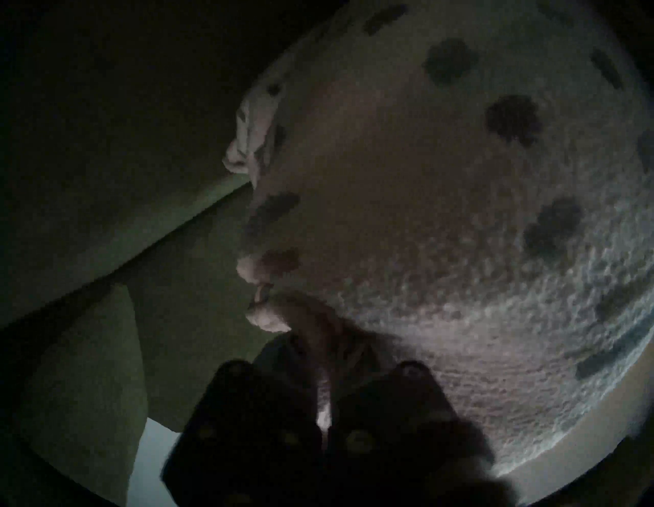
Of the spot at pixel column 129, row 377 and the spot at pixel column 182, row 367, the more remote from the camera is the spot at pixel column 182, row 367.
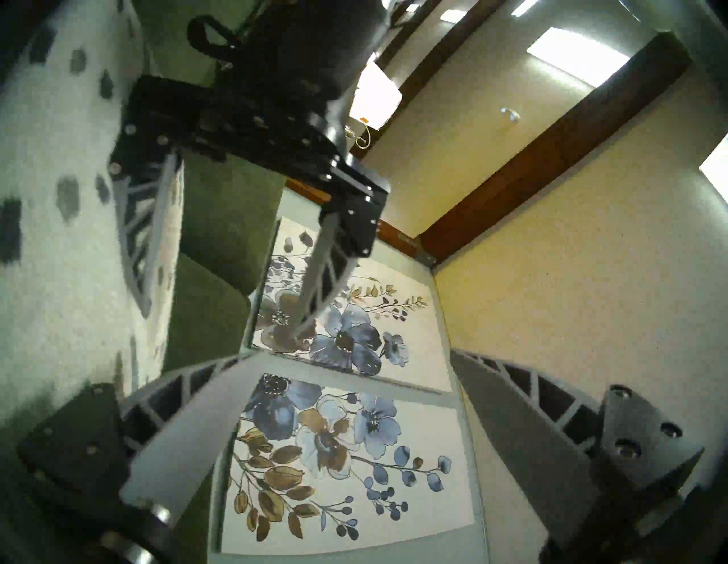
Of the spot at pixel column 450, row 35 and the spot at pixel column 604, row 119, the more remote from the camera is the spot at pixel column 450, row 35.
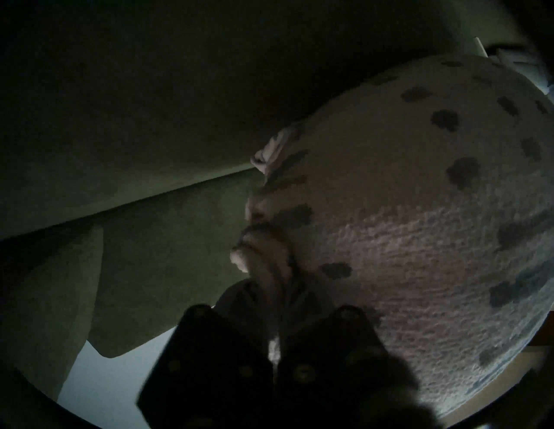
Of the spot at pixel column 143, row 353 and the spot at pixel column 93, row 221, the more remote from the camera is the spot at pixel column 143, row 353.
